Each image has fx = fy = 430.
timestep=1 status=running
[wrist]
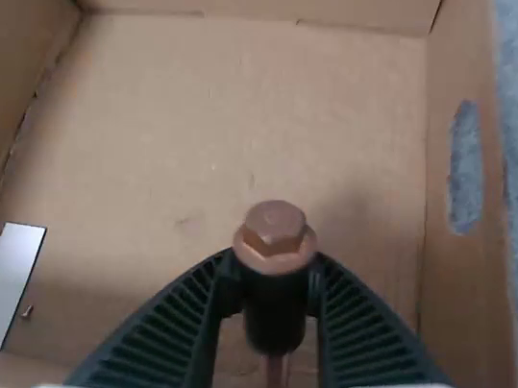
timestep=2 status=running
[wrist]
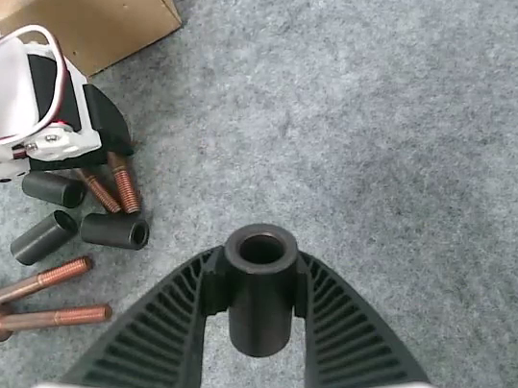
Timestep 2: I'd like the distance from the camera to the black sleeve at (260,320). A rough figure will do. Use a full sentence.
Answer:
The photo places the black sleeve at (260,320) at a depth of 5 inches.
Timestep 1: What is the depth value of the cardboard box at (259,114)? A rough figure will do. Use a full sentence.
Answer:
The range from the camera to the cardboard box at (259,114) is 8 inches.
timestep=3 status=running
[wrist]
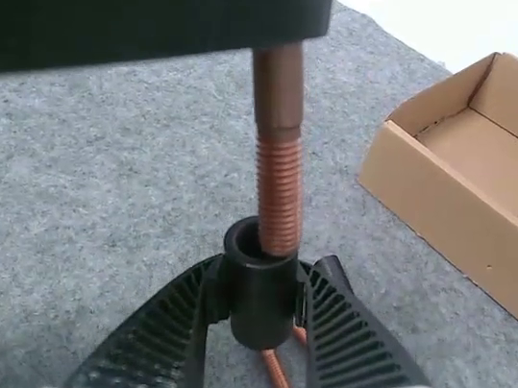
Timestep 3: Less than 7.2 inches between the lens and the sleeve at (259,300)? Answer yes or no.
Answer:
yes
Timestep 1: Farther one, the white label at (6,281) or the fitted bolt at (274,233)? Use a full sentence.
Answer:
Of the white label at (6,281) and the fitted bolt at (274,233), the one with the larger depth is the white label.
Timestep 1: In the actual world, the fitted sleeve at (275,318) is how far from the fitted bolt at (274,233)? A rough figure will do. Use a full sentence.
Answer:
The direct distance between the fitted sleeve at (275,318) and the fitted bolt at (274,233) works out to 1 inch.
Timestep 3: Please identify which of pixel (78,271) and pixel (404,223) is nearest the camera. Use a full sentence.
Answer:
The nearer to the camera, of pixel (78,271) and pixel (404,223), is pixel (78,271).
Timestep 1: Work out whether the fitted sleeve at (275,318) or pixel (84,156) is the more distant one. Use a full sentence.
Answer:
When the fitted sleeve at (275,318) and pixel (84,156) are compared by camera distance, the farther is pixel (84,156).
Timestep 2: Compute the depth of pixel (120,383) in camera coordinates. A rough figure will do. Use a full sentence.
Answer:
Looking through the camera, pixel (120,383) is about 3 inches away.
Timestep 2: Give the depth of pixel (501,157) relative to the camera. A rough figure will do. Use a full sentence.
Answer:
The depth of pixel (501,157) is 8 inches.
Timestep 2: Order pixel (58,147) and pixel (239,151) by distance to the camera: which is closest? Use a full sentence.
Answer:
Comparing pixel (58,147) with pixel (239,151), the nearer to the camera is pixel (58,147).
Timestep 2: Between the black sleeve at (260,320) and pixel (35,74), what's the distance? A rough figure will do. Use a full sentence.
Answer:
The actual distance between the black sleeve at (260,320) and pixel (35,74) is close to 6 inches.
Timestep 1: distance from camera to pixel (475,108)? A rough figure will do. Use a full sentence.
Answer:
The estimated depth of pixel (475,108) from the camera is 6 inches.
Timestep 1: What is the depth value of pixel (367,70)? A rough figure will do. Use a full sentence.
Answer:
The distance from the camera to pixel (367,70) is 8 inches.
